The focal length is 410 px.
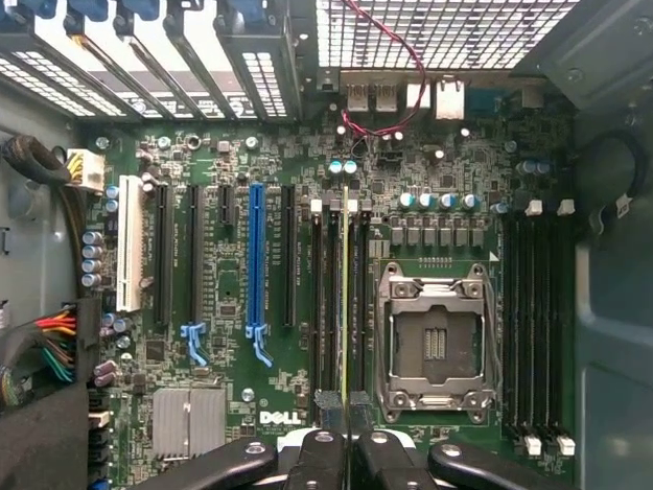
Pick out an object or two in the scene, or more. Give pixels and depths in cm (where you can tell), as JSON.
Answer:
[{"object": "ram", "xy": [345, 306]}, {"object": "chip socket", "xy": [437, 341], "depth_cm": 26.6}]

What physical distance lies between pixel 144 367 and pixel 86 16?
0.203 metres

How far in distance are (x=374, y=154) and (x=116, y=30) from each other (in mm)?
161

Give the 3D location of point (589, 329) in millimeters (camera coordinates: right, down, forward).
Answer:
(165, 53, 257)

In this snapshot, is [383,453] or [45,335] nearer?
[383,453]

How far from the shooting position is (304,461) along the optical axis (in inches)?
3.40

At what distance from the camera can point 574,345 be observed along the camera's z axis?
0.875ft

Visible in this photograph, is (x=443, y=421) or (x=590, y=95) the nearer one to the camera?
(x=590, y=95)

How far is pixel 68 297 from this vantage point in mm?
264

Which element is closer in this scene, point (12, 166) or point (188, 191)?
point (12, 166)

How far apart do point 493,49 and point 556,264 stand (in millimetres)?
141

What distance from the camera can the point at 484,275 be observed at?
269 mm

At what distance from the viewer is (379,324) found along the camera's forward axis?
0.265 metres

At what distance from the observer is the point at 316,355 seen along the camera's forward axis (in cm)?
26.6

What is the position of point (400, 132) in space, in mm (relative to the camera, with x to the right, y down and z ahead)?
(49, -74, 272)

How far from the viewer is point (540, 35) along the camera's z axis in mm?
199

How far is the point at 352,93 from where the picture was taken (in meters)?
0.258

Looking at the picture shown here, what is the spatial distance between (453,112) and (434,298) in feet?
0.374
